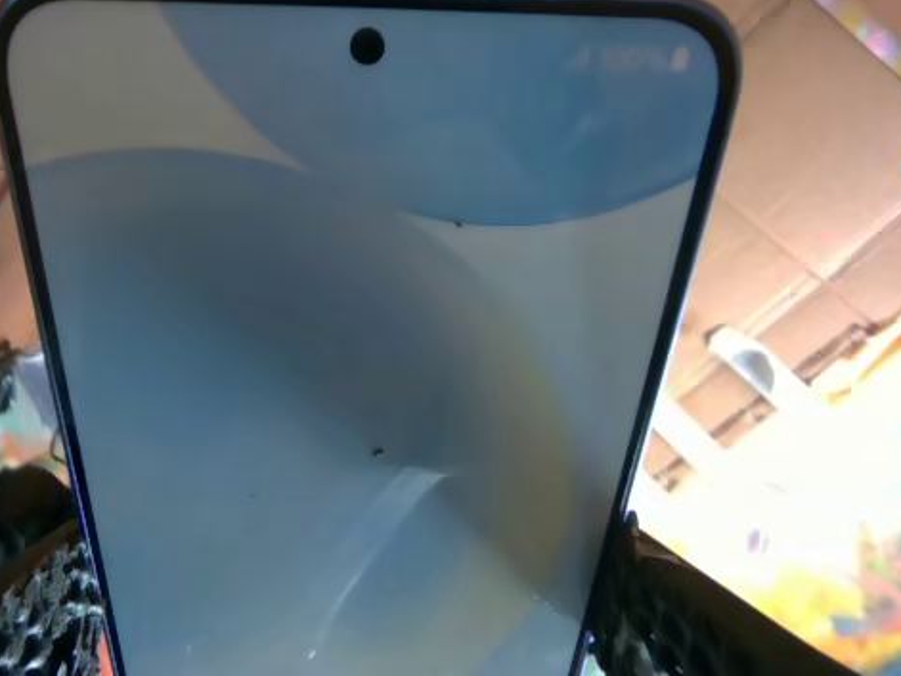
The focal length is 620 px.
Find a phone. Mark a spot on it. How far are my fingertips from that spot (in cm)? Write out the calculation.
Where the fingertips would meet: at (357, 552), depth ≈ 9.5 cm
Phone: at (362, 351), depth ≈ 7.3 cm
Forward = object depth - fingertip depth = 7.3 - 9.5 = -2.2 cm
Right of the fingertips ≈ 0.1 cm
Down from the fingertips ≈ -3.2 cm
Total distance = √(forward² + right² + down²) = √((-2.2)² + 0.1² + (-3.2)²) = 3.9 cm
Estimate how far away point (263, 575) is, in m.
0.087
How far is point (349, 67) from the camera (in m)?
0.060
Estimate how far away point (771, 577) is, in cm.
104.8
